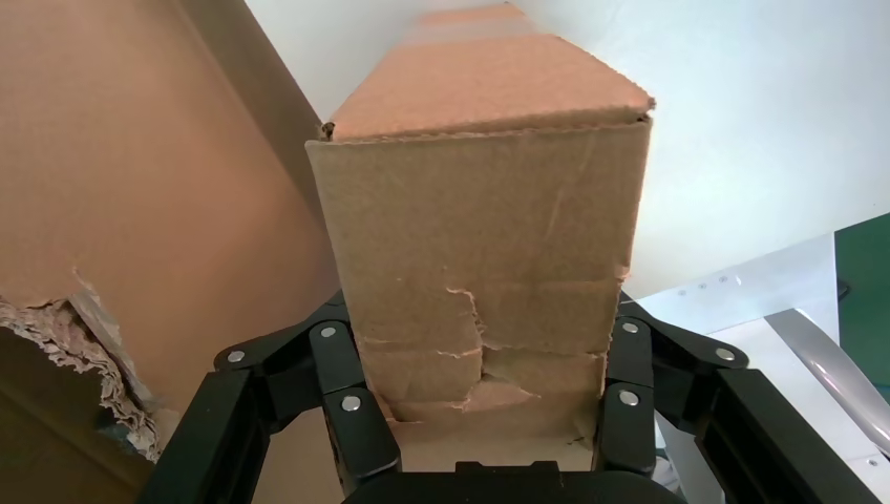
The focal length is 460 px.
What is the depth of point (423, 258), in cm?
8.0
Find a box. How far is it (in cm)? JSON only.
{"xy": [480, 158], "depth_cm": 7.0}
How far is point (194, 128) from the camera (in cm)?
25.5
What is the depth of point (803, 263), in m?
0.777
